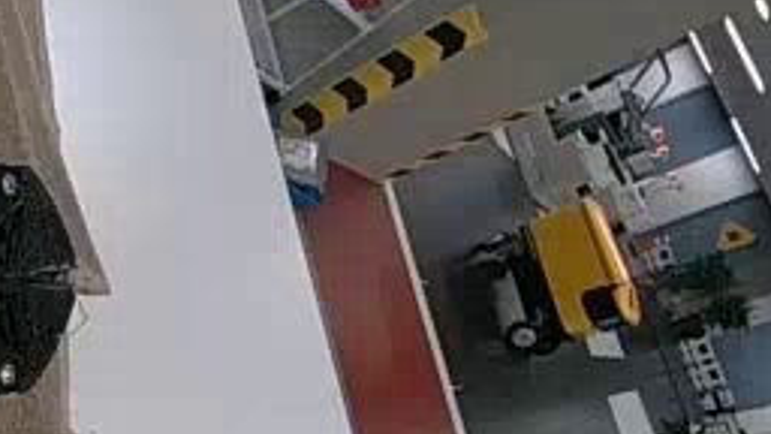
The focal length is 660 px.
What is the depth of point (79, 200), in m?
0.407
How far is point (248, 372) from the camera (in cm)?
47.9
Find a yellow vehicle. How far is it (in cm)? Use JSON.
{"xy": [555, 269], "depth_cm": 378.0}
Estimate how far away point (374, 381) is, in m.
2.420
